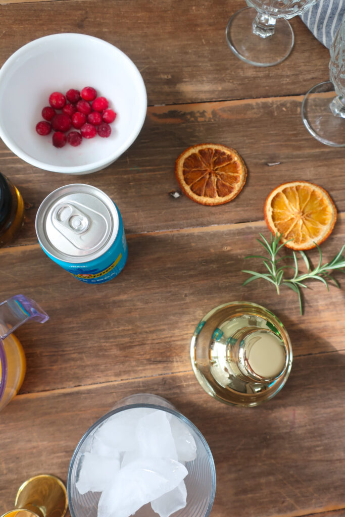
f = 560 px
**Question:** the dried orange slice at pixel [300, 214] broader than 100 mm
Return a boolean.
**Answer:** false

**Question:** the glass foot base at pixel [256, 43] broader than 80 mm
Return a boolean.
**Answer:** false

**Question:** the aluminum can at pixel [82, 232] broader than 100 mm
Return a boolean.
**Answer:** false

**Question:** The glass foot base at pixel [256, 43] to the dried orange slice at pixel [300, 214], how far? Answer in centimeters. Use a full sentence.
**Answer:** In the real scene, the glass foot base at pixel [256, 43] and the dried orange slice at pixel [300, 214] are separated by 15.8 cm, point to point.

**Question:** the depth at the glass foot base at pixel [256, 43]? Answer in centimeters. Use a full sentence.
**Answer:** The distance from the camera to the glass foot base at pixel [256, 43] is 49.2 cm.

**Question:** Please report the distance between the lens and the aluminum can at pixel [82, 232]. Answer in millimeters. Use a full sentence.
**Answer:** The estimated depth of the aluminum can at pixel [82, 232] from the camera is 370 mm.

